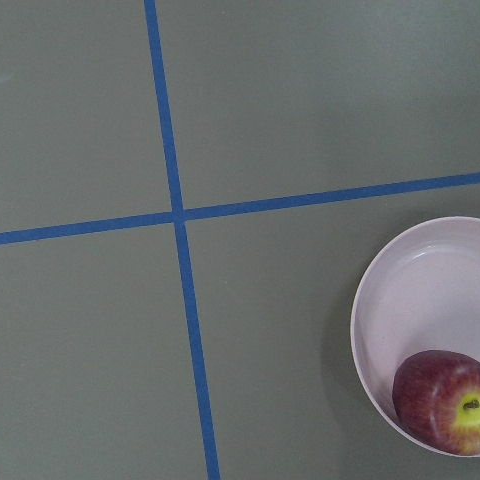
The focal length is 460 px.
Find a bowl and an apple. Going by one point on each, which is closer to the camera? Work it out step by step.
Bowl: pixel (447, 285), depth ≈ 41.5 cm
Apple: pixel (449, 400), depth ≈ 33.8 cm
Compare the depths: 33.8 < 41.5
Closer to the camera: apple
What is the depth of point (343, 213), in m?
0.422
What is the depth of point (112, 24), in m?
0.428
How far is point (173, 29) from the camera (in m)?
0.431
